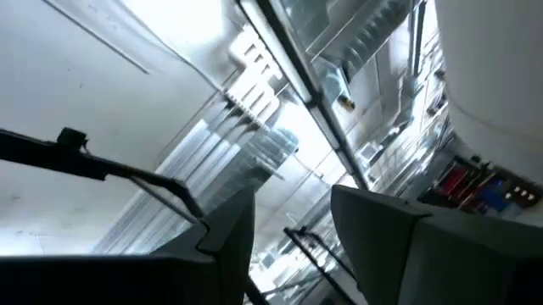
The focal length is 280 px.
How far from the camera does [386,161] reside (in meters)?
3.773

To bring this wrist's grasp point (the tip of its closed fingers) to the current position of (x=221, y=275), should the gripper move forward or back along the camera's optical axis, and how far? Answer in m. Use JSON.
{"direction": "back", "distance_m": 0.048}

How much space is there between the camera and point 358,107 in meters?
2.791

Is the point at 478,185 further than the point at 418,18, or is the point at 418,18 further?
the point at 478,185

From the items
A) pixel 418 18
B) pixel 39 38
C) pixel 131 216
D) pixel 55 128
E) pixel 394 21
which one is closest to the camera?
pixel 39 38

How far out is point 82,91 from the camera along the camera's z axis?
4.025 feet

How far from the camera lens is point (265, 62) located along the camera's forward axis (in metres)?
1.667

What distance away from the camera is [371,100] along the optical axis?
284.7cm

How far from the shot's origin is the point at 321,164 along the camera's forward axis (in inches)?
105.04

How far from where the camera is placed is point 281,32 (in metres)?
1.102

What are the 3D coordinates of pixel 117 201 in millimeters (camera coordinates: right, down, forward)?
(-931, 306, 1676)

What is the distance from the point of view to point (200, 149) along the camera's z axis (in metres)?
1.773

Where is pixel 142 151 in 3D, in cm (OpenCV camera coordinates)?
(-71.9, 0.1, 155.8)

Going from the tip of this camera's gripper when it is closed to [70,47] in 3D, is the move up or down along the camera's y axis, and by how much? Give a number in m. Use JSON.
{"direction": "up", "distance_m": 0.439}

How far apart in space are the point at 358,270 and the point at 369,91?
9.456ft

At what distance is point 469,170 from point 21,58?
4578mm

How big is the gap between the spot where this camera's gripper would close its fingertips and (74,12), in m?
1.344

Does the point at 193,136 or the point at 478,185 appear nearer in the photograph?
the point at 193,136

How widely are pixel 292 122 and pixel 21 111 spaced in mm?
1552

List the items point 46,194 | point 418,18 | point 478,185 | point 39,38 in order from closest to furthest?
point 39,38 < point 46,194 < point 418,18 < point 478,185

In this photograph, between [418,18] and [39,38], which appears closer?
[39,38]

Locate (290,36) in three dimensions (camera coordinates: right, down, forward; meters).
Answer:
(0.085, -0.473, 1.140)

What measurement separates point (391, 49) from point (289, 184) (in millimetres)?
1559

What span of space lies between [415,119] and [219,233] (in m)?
4.023

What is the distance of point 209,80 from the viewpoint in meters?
1.533

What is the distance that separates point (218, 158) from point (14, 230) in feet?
3.715

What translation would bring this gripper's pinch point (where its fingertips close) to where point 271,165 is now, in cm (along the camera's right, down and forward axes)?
(0.4, 9.8, 211.8)
